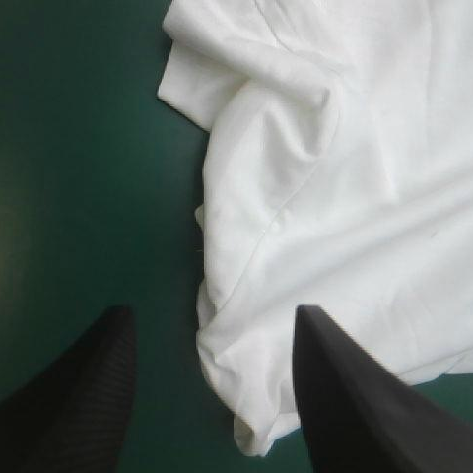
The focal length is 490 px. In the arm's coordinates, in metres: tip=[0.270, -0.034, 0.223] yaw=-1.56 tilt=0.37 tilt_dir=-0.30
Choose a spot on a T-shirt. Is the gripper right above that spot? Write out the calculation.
T-shirt: pixel (345, 198)
Going straight down, the gripper lands at: (185, 267)
Offset right in the picture ≈ 0.082 m
Offset up in the picture ≈ 0.035 m
Picture right, in the arm's axes = (cos(yaw), sin(yaw)) = (cos(-1.56), sin(-1.56)) = (0.011, -1.000)
Picture up, in the arm's axes = (-sin(yaw), cos(yaw)) = (1.000, 0.011)
Move = offset right * picture right + offset up * picture up = 0.082 * (0.011, -1.000) + 0.035 * (1.000, 0.011) = (0.036, -0.082) m
Target = tip + move = (0.270, -0.034) + (0.036, -0.082) = (0.306, -0.116) m
Distance to move = sqrt(0.036^2 + (-0.082)^2) = 0.090 m
Lined up (within 0.02 m)? 0.090 >= 0.02, so no
